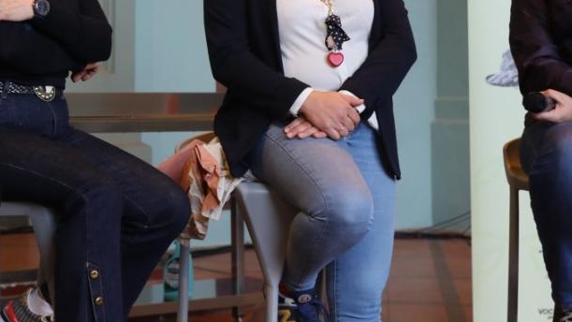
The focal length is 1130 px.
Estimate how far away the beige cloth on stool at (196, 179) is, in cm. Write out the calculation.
Edge pixels: (186, 140), (216, 219)
True span across the line of sight: about 19.4 cm
Span in pixels = sqrt((216 - 186)^2 + (219 - 140)^2) = 85 px
Distance from the camera = focal length * true span / span in pixels = 1130 * 19.4 / 85 = 257.9 cm
